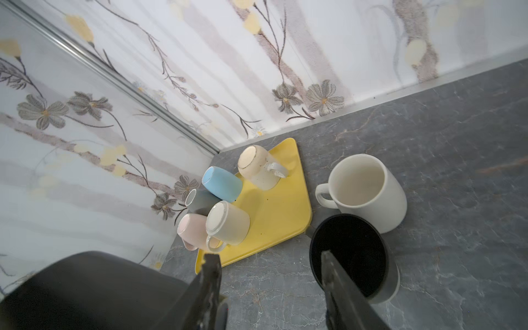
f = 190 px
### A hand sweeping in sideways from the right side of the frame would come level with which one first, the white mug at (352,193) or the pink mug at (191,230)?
The white mug.

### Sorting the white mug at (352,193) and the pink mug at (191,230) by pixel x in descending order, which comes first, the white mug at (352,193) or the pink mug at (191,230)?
The white mug.

